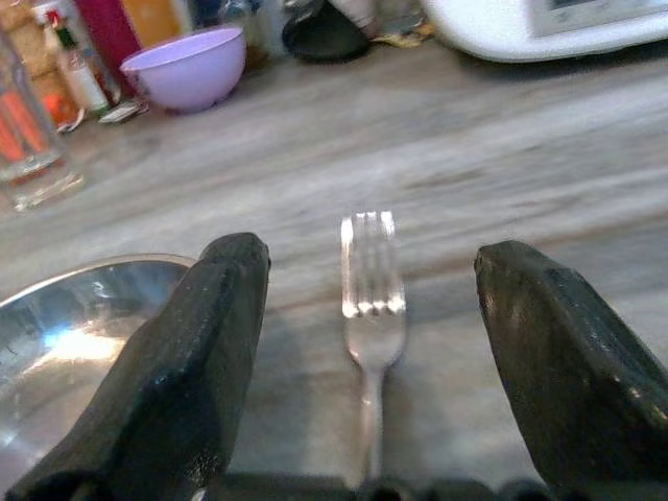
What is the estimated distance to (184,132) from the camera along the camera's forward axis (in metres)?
0.42

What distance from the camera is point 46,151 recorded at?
0.35 metres

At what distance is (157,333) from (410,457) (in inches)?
3.40

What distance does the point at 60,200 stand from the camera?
1.156 ft

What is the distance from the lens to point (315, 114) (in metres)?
0.38

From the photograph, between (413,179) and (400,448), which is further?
(413,179)

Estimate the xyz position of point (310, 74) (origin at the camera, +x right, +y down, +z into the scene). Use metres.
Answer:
(-0.026, -0.195, 0.485)

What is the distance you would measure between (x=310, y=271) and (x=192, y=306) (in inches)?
5.05

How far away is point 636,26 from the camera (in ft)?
0.95

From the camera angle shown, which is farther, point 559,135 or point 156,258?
point 559,135

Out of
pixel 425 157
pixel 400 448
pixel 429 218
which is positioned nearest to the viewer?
pixel 400 448

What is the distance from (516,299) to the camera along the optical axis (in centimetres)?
8.2

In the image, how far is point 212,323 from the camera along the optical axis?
2.54 inches

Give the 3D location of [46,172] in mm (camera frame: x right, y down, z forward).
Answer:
(-237, -59, 350)

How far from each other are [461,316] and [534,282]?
0.267ft

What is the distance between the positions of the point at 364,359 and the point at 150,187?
0.25 metres

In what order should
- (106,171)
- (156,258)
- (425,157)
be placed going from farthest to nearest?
1. (106,171)
2. (425,157)
3. (156,258)

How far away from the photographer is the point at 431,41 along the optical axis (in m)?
0.48

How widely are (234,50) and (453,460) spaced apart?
0.45 m

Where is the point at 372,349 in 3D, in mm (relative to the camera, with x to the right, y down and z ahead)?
(14, 37, 150)

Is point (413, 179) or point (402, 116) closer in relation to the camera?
point (413, 179)

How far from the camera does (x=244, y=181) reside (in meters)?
0.30

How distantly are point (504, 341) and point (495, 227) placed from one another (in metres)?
0.11
